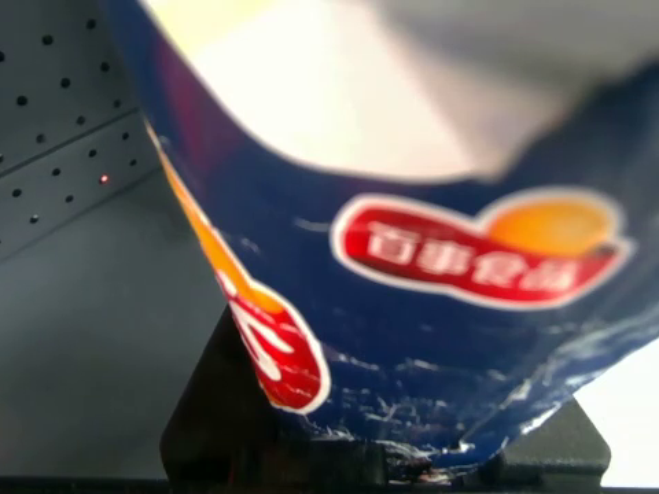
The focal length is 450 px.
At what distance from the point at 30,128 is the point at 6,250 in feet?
0.267

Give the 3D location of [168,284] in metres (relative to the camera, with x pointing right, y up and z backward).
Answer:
(-0.103, -0.024, -0.285)

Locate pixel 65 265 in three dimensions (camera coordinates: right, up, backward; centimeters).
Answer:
(-16.8, -1.2, -28.2)

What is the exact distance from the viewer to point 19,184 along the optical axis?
25.8 centimetres

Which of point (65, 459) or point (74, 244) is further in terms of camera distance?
point (74, 244)

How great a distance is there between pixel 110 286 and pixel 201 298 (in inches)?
2.23

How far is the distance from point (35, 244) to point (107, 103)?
0.103 meters

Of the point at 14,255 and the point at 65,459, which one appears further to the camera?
the point at 14,255

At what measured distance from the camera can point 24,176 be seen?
0.258 metres

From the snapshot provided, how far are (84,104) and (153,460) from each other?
20.4cm

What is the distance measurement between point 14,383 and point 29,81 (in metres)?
0.160

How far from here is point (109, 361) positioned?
0.249 meters

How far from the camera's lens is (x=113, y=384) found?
9.52 inches

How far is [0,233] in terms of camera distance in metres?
0.266

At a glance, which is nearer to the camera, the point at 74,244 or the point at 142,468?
the point at 142,468

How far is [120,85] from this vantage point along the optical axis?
10.89 inches

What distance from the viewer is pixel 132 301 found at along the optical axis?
10.80 inches

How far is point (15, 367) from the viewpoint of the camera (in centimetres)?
24.0

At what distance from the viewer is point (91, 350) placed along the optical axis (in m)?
0.252

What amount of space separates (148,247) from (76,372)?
9.1cm

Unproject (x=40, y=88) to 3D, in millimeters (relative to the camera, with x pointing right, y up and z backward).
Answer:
(-155, 85, -239)
